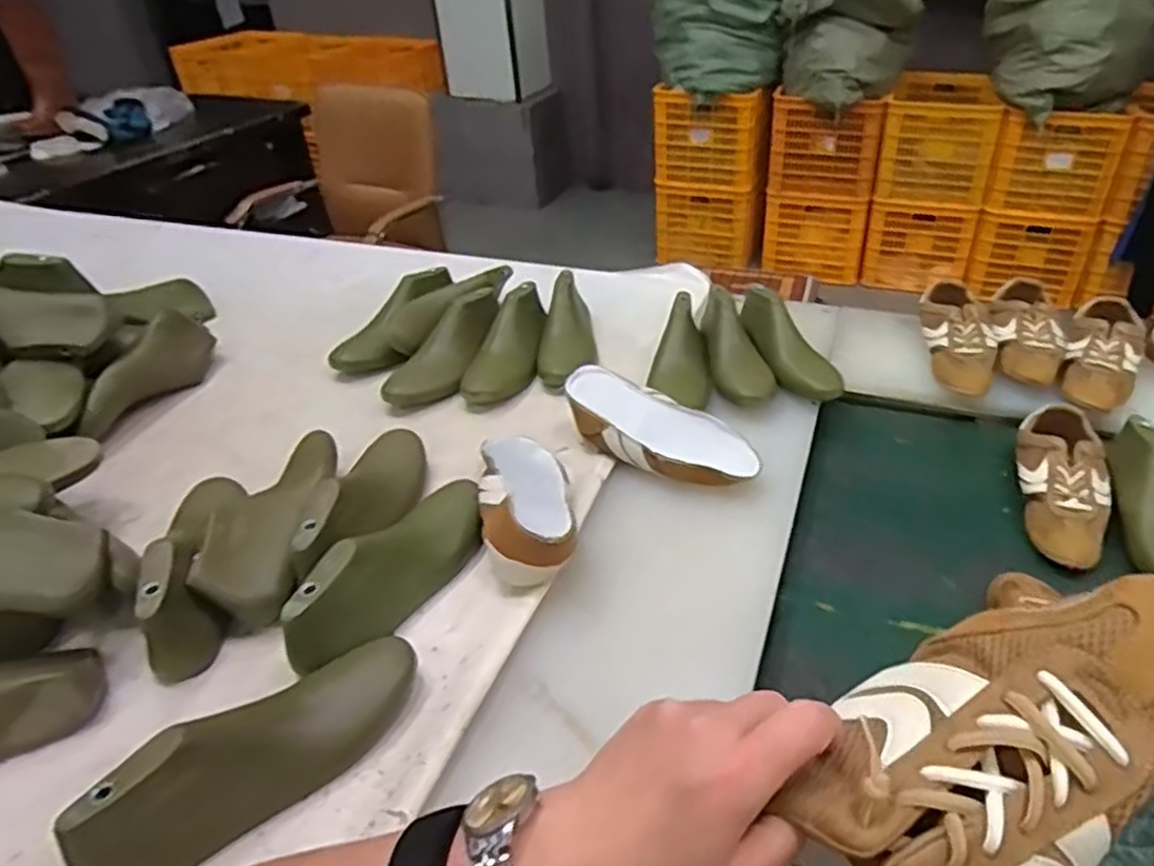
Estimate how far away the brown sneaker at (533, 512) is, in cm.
86.4
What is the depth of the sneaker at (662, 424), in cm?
96.7
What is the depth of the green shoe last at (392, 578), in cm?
78.1
